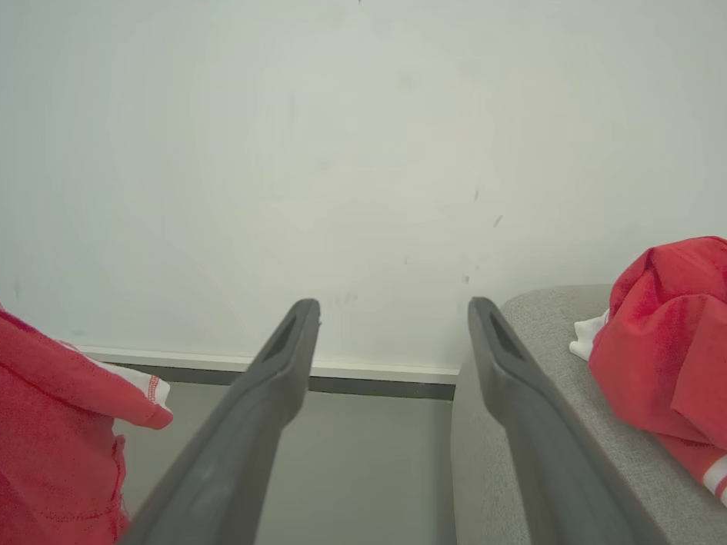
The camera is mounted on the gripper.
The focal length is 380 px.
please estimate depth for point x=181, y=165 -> About 53.1 cm.
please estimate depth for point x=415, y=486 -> About 52.1 cm.
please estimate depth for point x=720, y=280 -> About 20.7 cm.
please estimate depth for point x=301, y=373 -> About 9.6 cm.
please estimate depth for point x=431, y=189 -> About 48.4 cm.
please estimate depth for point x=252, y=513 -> About 7.1 cm.
